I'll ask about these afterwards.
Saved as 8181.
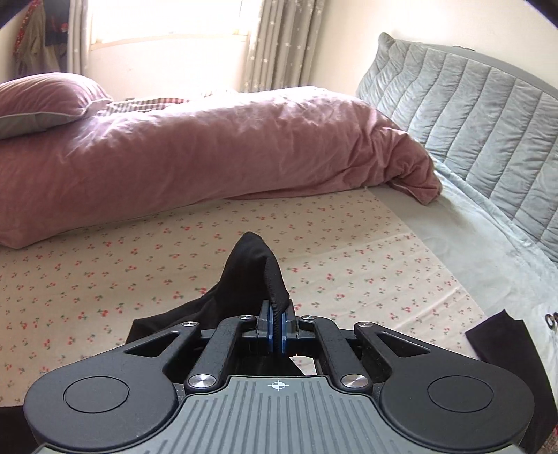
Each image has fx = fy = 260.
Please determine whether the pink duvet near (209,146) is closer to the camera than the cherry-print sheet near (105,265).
No
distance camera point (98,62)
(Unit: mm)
Somewhere near 1369mm.
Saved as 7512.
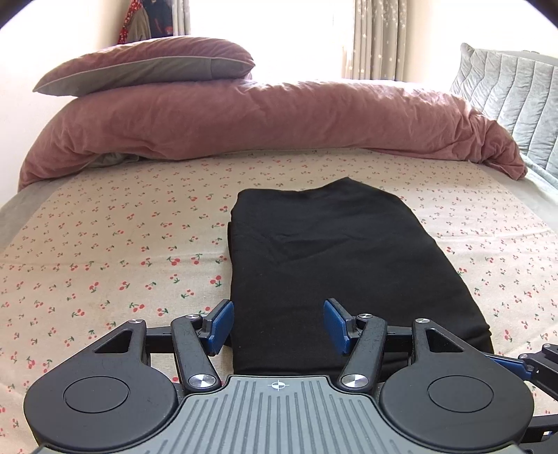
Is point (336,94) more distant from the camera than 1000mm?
No
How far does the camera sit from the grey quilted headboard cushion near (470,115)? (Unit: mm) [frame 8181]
The camera is 813mm from the grey quilted headboard cushion near (470,115).
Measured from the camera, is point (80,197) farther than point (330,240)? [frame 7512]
Yes
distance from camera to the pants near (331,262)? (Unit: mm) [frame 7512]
254mm.
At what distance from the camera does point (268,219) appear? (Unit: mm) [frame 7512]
Looks like 298mm.
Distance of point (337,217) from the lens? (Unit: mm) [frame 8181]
Point (337,217) sits about 581mm away.
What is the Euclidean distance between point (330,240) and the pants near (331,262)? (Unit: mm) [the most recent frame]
About 38mm, straight-line.
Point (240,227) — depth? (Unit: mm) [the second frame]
271mm or so.
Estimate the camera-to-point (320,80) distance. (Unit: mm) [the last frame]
The camera is 565mm from point (320,80).
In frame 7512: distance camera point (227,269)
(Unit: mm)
I'd say 286mm.
